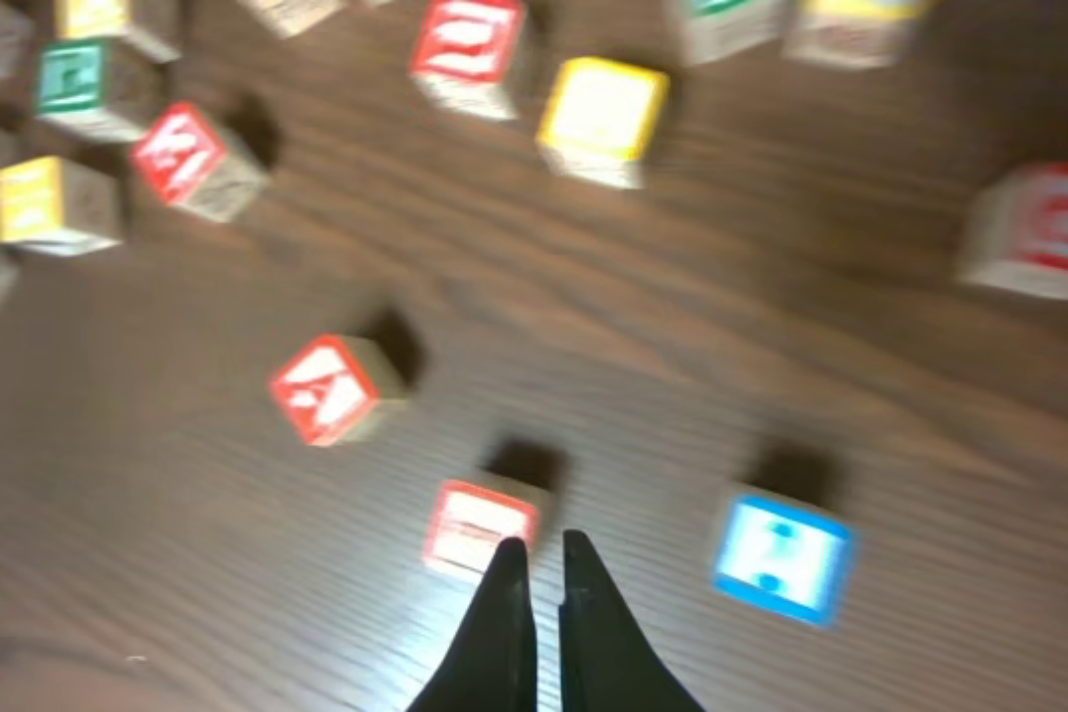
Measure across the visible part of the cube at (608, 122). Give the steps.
Real size ≈ 3.4 cm
Edge pixels: (550, 106), (652, 134)
Apparent size = √((652 - 550)² + (134 - 106)²) = 106 px
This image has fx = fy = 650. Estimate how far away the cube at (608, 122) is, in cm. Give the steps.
Depth = focal length · real size / apparent size = 650 · 3.4 / 106 = 20.8 cm
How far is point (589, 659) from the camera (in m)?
0.062
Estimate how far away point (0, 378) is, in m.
0.292
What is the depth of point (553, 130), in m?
0.210
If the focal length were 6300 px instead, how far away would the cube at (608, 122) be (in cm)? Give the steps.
Depth = focal length · real size / apparent size = 6300 · 3.4 / 106 = 202.1 cm
